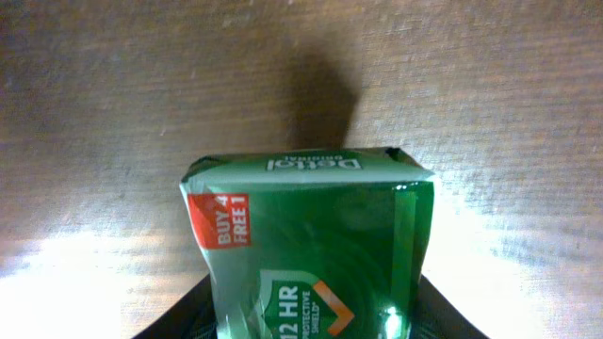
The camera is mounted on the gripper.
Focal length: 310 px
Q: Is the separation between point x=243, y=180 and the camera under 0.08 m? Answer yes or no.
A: yes
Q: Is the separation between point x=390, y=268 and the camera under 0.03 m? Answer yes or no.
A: no
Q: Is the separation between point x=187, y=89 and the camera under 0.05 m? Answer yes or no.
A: no
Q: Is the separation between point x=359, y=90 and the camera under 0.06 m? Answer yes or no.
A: no
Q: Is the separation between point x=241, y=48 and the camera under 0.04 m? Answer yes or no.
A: no
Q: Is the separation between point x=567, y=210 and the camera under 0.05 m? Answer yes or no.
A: no
